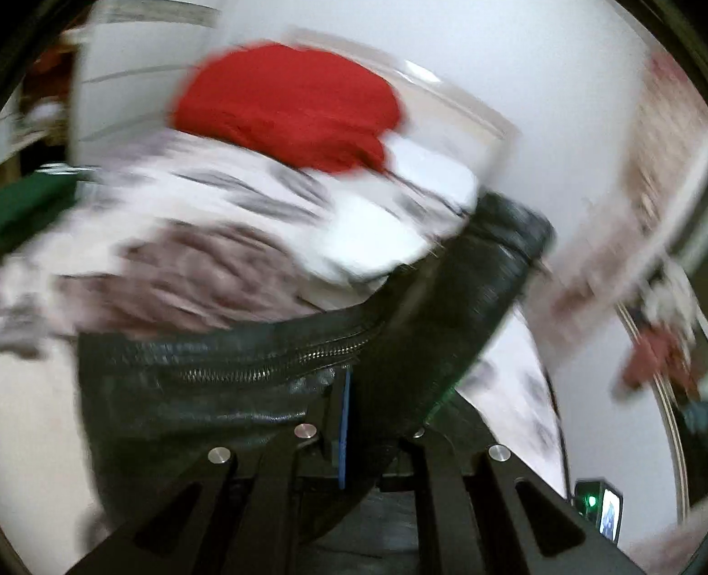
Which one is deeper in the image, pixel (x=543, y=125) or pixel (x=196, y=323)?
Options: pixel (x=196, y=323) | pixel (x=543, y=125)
pixel (x=543, y=125)
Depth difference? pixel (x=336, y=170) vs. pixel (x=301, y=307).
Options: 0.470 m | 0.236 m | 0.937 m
0.470 m
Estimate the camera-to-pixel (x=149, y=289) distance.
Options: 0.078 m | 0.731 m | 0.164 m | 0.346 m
0.346 m
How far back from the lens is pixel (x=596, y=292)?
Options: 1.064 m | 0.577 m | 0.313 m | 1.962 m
1.064 m
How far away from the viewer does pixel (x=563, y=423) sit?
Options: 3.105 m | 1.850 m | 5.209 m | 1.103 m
1.103 m
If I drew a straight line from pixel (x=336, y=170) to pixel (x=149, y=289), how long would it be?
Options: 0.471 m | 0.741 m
0.741 m
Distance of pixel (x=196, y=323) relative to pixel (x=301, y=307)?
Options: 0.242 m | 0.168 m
0.168 m
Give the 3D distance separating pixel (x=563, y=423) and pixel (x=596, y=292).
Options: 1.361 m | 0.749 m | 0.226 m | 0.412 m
0.749 m
